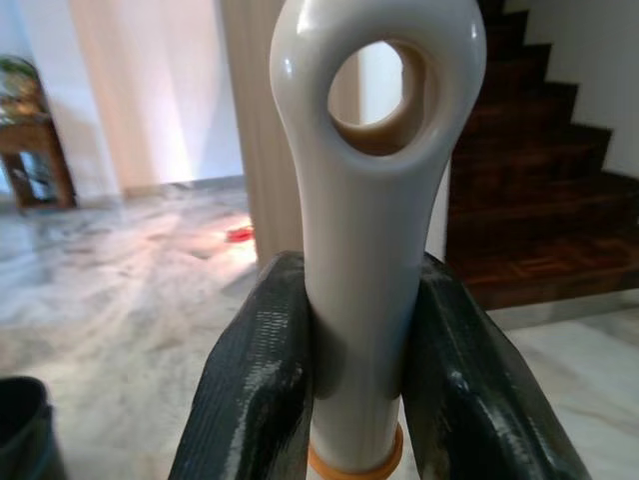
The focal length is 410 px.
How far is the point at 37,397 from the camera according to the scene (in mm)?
910

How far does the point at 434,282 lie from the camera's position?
7.9cm

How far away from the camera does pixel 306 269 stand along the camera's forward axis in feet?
0.24

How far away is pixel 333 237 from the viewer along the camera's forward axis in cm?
6.4

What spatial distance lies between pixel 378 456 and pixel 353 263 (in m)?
0.06

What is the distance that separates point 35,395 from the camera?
90.9cm

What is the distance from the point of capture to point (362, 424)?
3.31 inches

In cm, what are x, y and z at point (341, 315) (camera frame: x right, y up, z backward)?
(0.3, -1.3, -6.8)

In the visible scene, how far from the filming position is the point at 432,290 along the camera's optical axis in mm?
76

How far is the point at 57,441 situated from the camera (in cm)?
89.6

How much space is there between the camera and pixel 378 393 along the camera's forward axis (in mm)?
81

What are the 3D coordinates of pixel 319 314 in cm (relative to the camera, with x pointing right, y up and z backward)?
(-0.1, -1.3, -7.1)

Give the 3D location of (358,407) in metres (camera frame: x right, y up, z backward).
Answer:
(0.007, -0.033, -0.080)
